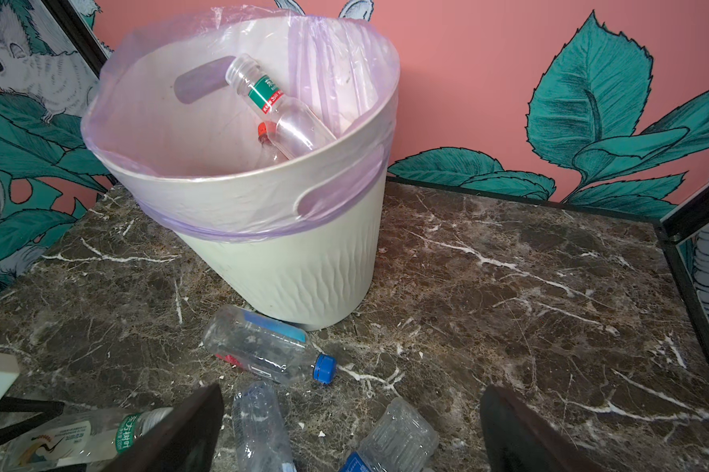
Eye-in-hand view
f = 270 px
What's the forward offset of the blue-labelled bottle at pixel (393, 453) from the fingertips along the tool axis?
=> 0.095 m
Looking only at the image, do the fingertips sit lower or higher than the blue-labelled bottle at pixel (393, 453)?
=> higher
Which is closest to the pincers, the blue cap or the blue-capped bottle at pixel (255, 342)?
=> the blue cap
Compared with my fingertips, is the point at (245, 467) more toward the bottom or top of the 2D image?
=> bottom
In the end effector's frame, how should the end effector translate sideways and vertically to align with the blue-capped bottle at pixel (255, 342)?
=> 0.127 m to the left and 0.192 m down
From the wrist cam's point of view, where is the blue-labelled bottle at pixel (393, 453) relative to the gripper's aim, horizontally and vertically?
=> 0.048 m to the right and 0.213 m down
